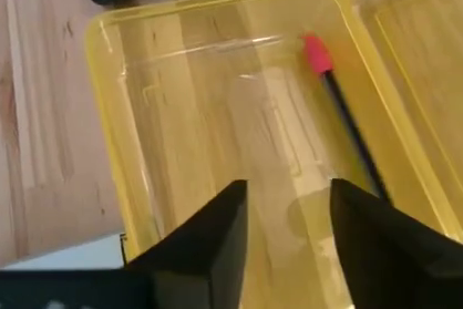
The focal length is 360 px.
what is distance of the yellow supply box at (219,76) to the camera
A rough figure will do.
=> 210 millimeters
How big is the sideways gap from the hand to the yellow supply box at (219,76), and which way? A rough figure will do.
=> Left by 34 millimeters
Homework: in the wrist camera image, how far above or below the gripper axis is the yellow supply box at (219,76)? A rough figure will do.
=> Up by 12 millimeters
